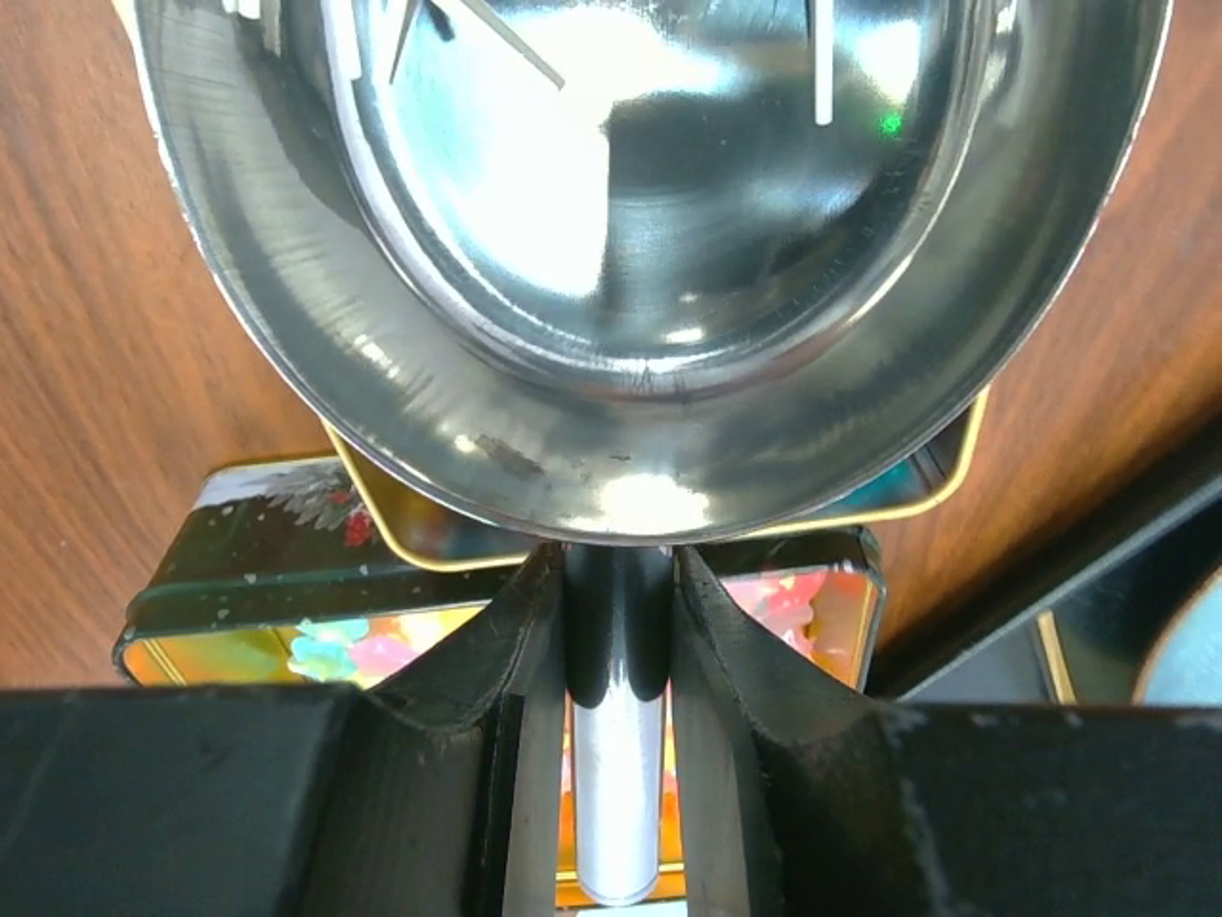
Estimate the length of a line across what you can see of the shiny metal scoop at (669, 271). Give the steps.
Actual size ≈ 12.2 cm
Edge pixels: (214, 271), (1066, 271)
Size in the image = 1066 - 214 = 852 px
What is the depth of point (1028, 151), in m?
0.11
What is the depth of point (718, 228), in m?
0.13
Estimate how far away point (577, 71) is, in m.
0.12
